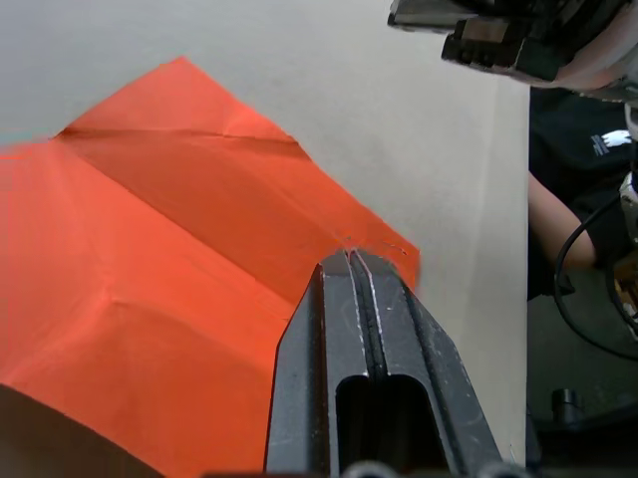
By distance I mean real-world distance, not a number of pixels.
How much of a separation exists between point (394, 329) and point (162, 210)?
0.103 meters

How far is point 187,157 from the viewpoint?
0.524 feet

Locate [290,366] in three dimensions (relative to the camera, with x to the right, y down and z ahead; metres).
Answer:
(-0.005, 0.021, 0.063)

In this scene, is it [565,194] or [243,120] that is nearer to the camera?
[243,120]

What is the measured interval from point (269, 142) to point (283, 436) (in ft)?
0.490

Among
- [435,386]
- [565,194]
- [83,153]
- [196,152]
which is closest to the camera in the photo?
[435,386]

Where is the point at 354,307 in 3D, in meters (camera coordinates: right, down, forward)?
(0.006, 0.013, 0.071)

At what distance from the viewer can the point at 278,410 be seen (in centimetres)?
5.7

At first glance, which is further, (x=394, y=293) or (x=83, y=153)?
(x=83, y=153)

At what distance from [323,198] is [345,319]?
0.120m

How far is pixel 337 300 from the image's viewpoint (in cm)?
7.1

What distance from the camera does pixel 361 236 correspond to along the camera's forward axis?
189mm

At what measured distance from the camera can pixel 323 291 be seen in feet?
0.241

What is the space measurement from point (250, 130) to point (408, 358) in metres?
0.143

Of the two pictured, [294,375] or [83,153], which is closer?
[294,375]

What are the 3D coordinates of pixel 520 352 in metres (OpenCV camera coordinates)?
(0.116, 0.067, 0.223)

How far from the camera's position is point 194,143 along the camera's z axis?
16.3 centimetres

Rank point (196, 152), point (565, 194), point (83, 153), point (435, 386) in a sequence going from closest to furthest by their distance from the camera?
point (435, 386) → point (83, 153) → point (196, 152) → point (565, 194)

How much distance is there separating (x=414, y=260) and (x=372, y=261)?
0.126 meters

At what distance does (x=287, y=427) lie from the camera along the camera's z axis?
55 millimetres

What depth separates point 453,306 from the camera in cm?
21.1

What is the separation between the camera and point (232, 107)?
183 mm

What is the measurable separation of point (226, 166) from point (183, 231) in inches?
1.53
